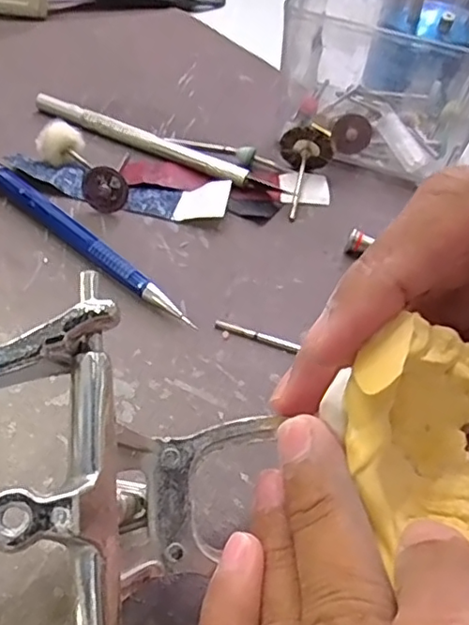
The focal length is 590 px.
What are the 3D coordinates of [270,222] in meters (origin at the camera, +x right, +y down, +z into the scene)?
(0.015, -0.038, 0.257)

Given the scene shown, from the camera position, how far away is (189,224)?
0.807 feet

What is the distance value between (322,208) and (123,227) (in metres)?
0.088

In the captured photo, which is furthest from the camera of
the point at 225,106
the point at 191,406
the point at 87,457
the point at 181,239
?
the point at 225,106

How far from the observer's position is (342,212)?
10.54 inches

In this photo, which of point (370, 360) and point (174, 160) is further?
point (174, 160)

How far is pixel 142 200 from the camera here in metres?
0.254

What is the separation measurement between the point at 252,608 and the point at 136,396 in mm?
79

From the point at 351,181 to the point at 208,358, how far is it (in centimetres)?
13.2

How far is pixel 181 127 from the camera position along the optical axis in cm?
30.7

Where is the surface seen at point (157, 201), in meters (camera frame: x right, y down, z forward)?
(-0.033, -0.047, 0.255)

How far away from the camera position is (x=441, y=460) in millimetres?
133

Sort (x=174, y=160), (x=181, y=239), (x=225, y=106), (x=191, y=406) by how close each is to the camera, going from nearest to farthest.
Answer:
(x=191, y=406)
(x=181, y=239)
(x=174, y=160)
(x=225, y=106)

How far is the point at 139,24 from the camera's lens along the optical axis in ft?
1.257

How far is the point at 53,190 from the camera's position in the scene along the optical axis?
0.818 ft

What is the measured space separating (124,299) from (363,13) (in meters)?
0.225

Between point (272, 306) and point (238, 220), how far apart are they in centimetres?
5.2

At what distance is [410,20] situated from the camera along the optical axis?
0.335 metres

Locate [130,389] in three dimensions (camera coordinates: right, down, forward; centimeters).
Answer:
(-3.3, 2.4, 18.4)

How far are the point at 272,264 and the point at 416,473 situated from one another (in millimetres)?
120

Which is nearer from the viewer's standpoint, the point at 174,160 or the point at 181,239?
the point at 181,239

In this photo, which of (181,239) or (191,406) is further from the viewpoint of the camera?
(181,239)

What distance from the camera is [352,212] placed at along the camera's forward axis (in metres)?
0.268
